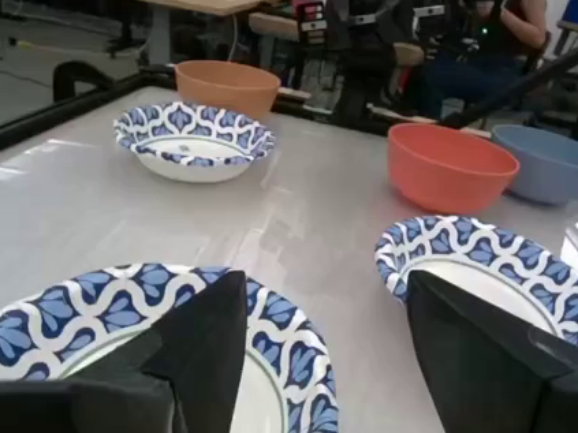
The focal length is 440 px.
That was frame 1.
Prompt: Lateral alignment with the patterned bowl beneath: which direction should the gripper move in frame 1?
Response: left

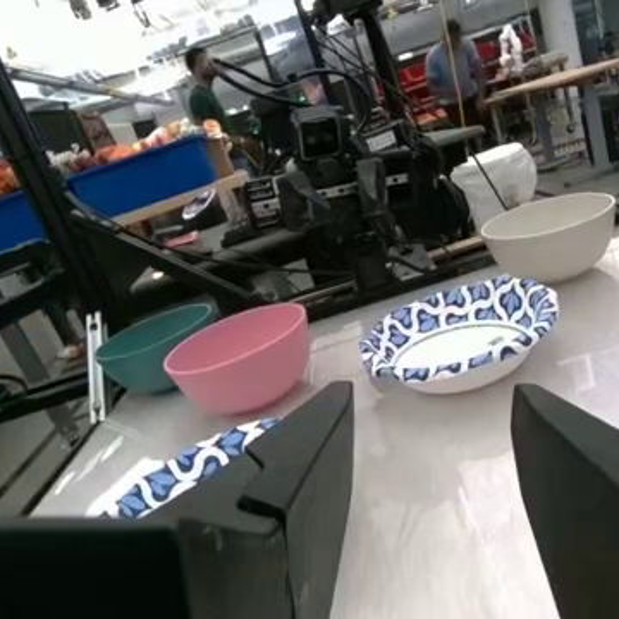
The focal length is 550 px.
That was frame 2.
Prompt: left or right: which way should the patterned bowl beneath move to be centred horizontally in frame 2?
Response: right

